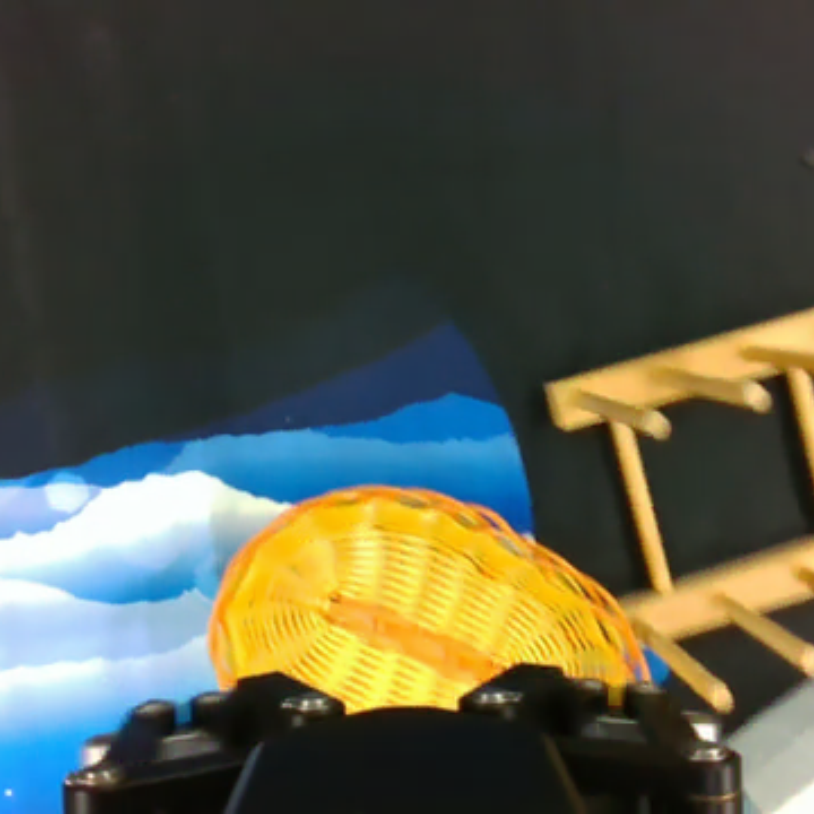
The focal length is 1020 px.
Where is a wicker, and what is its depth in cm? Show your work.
Pixel: (387, 598)
Endpoints: (217, 601), (605, 591)
Apparent size = sqrt((605 - 217)^2 + (601 - 591)^2) = 388 px
Actual size ≈ 18.2 cm
Distance = focal length * actual size / apparent size = 1020 * 18.2 / 388 = 47.8 cm
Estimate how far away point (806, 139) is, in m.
0.513
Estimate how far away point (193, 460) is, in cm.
48.2
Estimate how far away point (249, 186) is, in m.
0.477
